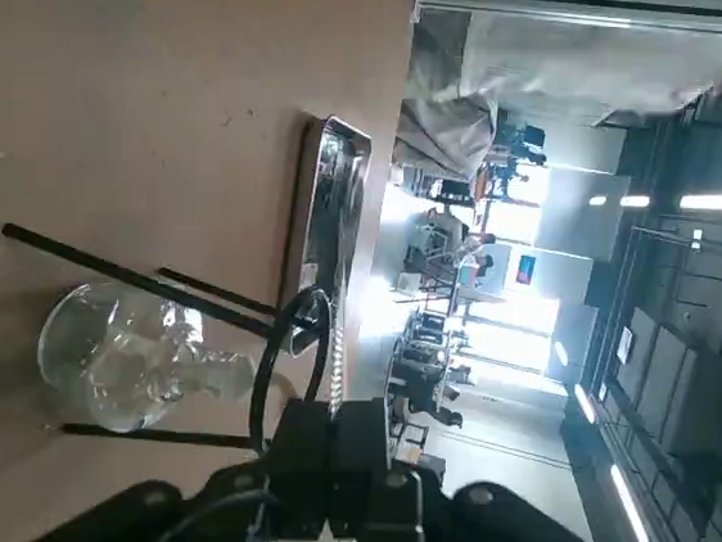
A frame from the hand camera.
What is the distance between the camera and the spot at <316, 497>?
I'd estimate 11.1 cm.

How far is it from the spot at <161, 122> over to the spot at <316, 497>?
~25.1 cm

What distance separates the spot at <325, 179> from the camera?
59.2 cm.

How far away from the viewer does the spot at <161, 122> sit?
Its depth is about 29.2 cm.

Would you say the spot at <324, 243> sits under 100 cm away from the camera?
Yes.

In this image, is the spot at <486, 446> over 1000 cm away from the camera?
No.

